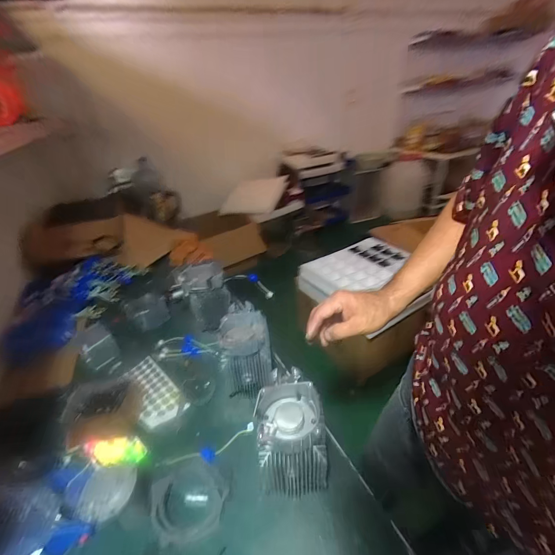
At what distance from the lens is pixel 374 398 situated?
1.68m

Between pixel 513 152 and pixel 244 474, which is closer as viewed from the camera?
pixel 513 152

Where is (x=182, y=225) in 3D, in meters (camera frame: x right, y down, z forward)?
(-0.783, -0.425, 2.400)

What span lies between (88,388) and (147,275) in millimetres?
683

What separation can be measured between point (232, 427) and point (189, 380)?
0.20 m

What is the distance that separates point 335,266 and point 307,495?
1.12 meters

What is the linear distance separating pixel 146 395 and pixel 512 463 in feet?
2.63

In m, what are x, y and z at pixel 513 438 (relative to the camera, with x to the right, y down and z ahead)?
(0.195, 0.133, 0.241)

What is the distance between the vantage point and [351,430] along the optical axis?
5.387 ft

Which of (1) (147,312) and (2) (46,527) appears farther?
(1) (147,312)

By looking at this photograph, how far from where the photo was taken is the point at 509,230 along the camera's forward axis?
21.7 centimetres

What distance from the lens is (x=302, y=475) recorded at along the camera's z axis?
53.5 cm

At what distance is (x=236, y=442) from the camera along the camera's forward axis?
2.159 ft

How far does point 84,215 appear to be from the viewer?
5.911 feet

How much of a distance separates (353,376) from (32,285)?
161.9 cm

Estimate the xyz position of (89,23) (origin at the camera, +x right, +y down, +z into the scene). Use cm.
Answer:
(-92.5, -125.2, 143.6)

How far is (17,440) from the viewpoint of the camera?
73.1cm

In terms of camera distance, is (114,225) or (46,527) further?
(114,225)

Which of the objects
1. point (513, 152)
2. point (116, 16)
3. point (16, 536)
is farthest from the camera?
point (116, 16)

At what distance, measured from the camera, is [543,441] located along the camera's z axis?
0.20 meters

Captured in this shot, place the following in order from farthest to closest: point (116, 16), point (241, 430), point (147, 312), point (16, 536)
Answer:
point (116, 16)
point (147, 312)
point (241, 430)
point (16, 536)

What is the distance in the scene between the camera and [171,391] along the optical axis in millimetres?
809
